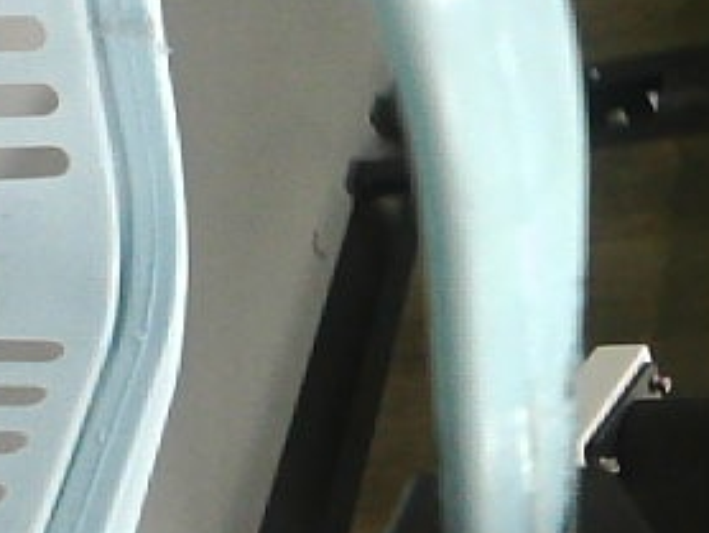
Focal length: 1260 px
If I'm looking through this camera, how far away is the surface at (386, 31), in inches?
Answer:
3.1
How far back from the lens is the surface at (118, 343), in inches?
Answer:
12.2
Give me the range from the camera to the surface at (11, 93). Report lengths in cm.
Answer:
29.4
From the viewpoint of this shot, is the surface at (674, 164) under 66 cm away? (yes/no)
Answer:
No.
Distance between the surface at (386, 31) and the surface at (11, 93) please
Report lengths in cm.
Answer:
23.1
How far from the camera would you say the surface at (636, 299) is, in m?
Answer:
1.511
